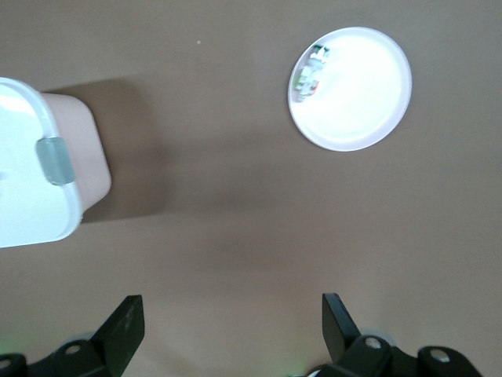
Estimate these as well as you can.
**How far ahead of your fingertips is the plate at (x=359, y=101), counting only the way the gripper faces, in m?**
~0.344 m

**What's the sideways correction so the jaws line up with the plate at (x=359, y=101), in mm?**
186 mm to the right

